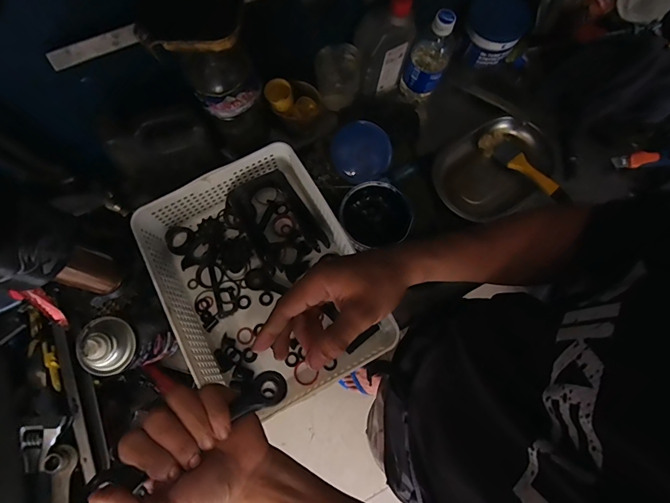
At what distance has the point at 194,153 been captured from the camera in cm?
51.2

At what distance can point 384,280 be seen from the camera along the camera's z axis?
34.2 centimetres

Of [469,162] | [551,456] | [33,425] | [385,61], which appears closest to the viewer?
[551,456]

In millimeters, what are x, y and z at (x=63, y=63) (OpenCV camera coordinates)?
(-276, -191, 388)

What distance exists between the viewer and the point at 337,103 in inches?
26.10

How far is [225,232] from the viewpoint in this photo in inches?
23.53

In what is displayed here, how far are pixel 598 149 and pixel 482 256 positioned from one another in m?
0.475

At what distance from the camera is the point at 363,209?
22.62 inches

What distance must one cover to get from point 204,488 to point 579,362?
0.284 m

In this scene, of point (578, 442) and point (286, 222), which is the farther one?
point (286, 222)

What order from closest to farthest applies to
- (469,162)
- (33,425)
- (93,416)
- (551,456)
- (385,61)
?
(551,456)
(33,425)
(93,416)
(385,61)
(469,162)

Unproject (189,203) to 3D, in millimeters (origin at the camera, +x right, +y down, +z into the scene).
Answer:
(-216, -72, 565)

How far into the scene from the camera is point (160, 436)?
28.9cm

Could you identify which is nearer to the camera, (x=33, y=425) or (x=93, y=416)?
(x=33, y=425)

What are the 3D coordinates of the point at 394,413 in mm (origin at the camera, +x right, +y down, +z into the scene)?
(85, 233, 547)

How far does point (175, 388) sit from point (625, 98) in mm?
800

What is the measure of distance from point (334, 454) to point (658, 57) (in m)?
1.383

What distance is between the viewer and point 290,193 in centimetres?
57.6

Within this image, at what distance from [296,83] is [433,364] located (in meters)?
0.449

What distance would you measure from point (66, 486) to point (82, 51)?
1.601 ft

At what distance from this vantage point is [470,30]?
25.31 inches

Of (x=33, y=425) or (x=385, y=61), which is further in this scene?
(x=385, y=61)

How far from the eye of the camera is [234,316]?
561mm
